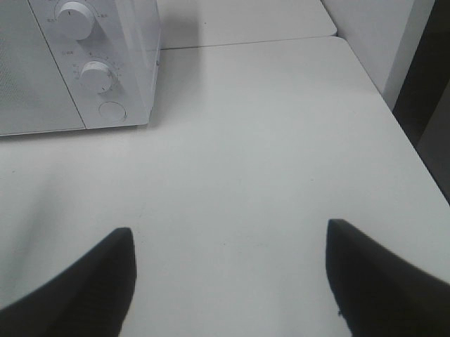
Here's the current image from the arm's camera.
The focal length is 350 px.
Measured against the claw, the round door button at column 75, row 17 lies left.
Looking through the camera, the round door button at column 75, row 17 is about 37.9cm away.
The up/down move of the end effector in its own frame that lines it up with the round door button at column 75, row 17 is 7.5cm up.
